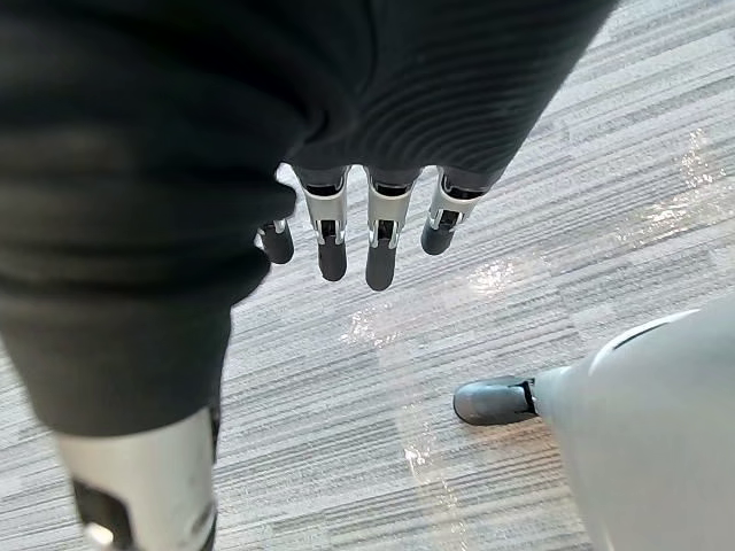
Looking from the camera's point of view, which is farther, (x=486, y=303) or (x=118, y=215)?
(x=486, y=303)

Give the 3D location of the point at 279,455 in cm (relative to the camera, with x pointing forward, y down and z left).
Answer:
(59.7, 28.7, 13.5)

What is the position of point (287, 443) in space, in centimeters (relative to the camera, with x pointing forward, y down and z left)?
(59.7, 26.6, 12.1)

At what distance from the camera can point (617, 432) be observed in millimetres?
139

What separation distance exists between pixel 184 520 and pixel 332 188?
10.1 cm

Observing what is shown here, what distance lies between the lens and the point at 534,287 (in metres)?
0.528

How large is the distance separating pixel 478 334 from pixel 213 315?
1.750ft

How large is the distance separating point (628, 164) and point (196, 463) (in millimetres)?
665

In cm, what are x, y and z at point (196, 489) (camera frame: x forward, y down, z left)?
(6.4, 3.7, 3.0)

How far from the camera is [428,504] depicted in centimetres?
51.9

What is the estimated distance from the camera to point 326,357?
600 millimetres

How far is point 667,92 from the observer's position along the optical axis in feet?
1.683

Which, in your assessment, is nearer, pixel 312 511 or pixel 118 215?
pixel 118 215

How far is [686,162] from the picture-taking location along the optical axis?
0.493 metres

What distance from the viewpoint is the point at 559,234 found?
526 mm

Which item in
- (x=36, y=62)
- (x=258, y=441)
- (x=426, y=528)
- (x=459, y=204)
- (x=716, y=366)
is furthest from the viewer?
(x=258, y=441)

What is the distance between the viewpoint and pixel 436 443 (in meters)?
0.531

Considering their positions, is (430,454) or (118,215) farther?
(430,454)

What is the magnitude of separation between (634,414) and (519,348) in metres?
0.419

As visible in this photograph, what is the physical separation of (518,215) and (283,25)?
1.896ft

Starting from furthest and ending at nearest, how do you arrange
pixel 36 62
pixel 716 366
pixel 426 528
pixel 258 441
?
1. pixel 258 441
2. pixel 426 528
3. pixel 716 366
4. pixel 36 62

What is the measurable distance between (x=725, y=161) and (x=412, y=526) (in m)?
0.699

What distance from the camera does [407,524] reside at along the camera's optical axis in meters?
0.523
